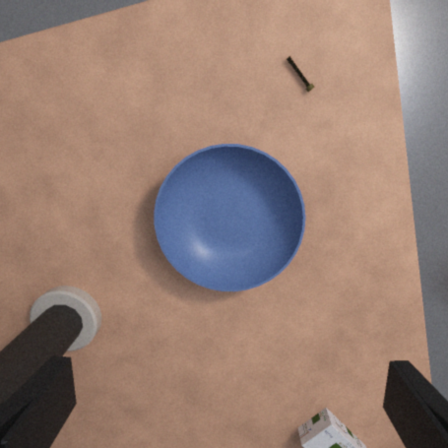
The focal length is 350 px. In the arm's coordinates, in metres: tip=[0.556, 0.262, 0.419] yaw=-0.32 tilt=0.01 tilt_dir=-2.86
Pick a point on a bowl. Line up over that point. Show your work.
Bowl: pixel (229, 218)
Going straight down, the gripper lands at: (235, 204)
Gap right in the picture: about -0.007 m
Gap up in the picture: about -0.018 m
Picture right, in the arm's axes = (cos(yaw), sin(yaw)) = (cos(-0.32), sin(-0.32)) = (0.949, -0.315)
Picture up, in the arm's axes = (-sin(yaw), cos(yaw)) = (0.315, 0.949)
Move = gap right * picture right + gap up * picture up = -0.007 * (0.949, -0.315) + (-0.018) * (0.315, 0.949) = (-0.012, -0.015) m
New position = tip + move = (0.556, 0.262) + (-0.012, -0.015) = (0.544, 0.247) m
Length of the move = sqrt((-0.012)^2 + (-0.015)^2) = 0.019 m
Already lined up (within 0.02 m)? 0.019 < 0.02, so yes
